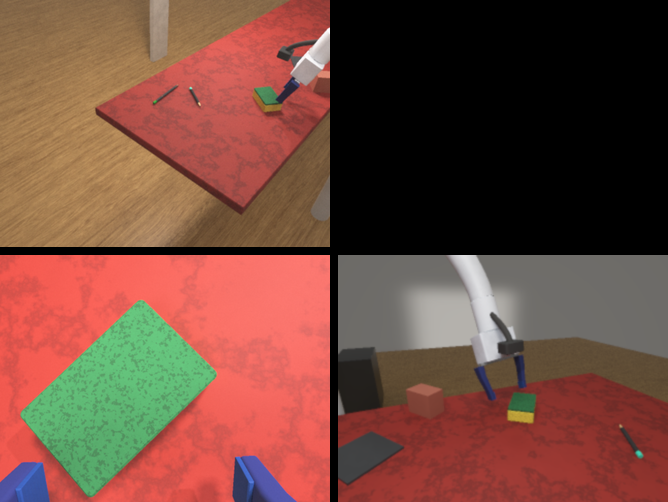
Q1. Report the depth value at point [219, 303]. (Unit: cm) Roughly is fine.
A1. Looks like 15 centimeters.

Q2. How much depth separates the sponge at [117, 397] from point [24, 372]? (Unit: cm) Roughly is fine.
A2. Close to 4 centimeters.

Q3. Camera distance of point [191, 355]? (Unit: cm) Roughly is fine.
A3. Point [191, 355] sits about 12 centimeters away.

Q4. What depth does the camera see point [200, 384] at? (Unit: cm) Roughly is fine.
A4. I'd estimate 12 centimeters.

